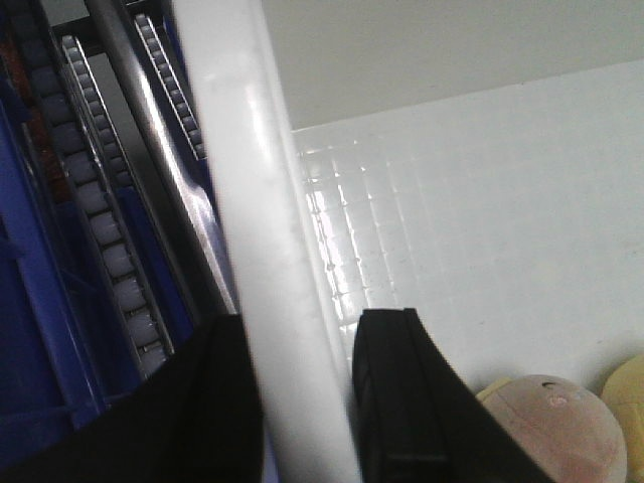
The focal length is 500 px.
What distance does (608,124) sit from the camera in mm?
339

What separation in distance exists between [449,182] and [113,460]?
28.5 cm

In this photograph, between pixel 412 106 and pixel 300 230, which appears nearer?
pixel 300 230

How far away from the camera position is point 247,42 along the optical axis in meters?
0.08

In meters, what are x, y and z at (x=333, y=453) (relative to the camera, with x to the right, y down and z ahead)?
(0.004, 0.038, 0.082)

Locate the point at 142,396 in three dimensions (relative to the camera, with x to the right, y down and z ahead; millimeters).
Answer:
(-26, 28, 80)

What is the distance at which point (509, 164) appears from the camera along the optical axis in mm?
326

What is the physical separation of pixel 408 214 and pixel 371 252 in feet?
0.11

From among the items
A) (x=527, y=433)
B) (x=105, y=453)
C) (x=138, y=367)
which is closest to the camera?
(x=105, y=453)

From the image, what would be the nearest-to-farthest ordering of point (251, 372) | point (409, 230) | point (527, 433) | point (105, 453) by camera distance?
point (105, 453) → point (251, 372) → point (527, 433) → point (409, 230)

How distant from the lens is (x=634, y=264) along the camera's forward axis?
13.30 inches

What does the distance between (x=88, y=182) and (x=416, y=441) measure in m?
0.49

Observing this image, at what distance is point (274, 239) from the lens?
7.9cm

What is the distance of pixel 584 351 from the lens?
32.4cm

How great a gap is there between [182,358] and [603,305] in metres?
0.33

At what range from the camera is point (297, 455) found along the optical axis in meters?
0.08

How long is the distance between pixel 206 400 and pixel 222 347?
14mm

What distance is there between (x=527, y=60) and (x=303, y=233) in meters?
0.28

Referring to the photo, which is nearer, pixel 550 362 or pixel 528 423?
pixel 528 423

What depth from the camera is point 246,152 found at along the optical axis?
8.0 centimetres

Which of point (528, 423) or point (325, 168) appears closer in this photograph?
point (528, 423)

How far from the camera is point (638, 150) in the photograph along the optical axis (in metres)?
0.34

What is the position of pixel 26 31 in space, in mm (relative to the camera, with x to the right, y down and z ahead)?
(-255, -171, 459)
